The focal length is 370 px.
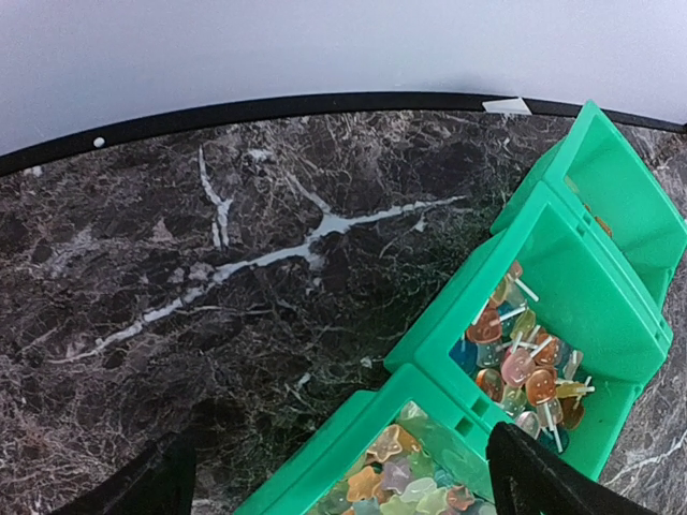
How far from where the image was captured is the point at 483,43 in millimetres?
246

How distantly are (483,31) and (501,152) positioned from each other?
3.98 inches

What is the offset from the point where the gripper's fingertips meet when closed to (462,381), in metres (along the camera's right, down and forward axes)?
(0.046, -0.008, 0.037)

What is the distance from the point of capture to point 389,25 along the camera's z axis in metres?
0.216

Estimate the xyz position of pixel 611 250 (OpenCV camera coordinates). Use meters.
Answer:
(0.155, -0.005, 0.166)

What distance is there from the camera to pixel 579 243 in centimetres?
16.6

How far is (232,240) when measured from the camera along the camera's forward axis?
0.690 feet

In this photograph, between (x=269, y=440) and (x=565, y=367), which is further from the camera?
(x=565, y=367)

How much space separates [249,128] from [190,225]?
0.260ft

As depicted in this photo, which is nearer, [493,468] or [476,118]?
[493,468]

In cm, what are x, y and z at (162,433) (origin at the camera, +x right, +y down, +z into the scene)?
(-9.3, 9.5, 17.0)

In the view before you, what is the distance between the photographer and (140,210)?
0.204 meters

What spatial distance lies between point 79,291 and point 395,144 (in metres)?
0.231

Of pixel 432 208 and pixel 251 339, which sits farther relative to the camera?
pixel 432 208

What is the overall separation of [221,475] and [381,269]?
0.152m

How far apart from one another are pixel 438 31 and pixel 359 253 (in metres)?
0.175

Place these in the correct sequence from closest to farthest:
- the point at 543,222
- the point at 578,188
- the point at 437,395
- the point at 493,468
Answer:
the point at 493,468 < the point at 437,395 < the point at 543,222 < the point at 578,188

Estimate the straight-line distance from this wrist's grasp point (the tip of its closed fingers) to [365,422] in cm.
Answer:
2.8

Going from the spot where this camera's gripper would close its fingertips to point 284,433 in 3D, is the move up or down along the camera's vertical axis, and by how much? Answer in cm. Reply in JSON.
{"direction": "down", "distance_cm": 4.1}

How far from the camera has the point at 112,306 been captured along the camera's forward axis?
184mm

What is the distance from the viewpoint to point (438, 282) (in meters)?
0.228

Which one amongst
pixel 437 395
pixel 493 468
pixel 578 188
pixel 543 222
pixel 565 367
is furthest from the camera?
pixel 578 188

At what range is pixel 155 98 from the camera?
0.223m

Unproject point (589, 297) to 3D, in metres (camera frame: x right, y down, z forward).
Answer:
(0.152, 0.023, 0.182)

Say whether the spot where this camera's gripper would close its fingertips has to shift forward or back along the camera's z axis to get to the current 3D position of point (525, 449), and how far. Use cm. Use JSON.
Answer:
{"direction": "back", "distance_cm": 1.7}

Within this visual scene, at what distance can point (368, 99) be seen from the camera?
27.8 cm

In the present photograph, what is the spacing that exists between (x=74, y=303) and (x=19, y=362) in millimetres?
56
